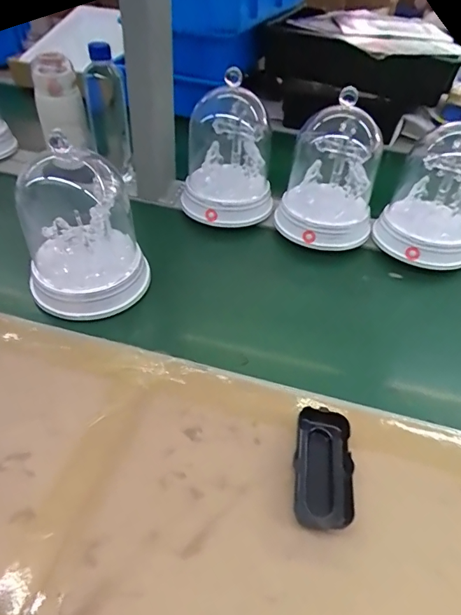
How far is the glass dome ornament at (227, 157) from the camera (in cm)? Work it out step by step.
Edges: (229, 67), (228, 228)
Real span ≈ 24.8 cm
Span in the image = sqrt((229 - 228)^2 + (228 - 67)^2) = 161 px
Focal length ≈ 420 px
Depth = focal length * real span / span in the image = 420 * 24.8 / 161 = 64.7 cm
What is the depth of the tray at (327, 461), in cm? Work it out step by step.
Edges: (323, 409), (323, 530)
Real span ≈ 11.3 cm
Span in the image = 530 - 409 = 121 px
Depth = focal length * real span / span in the image = 420 * 11.3 / 121 = 39.2 cm
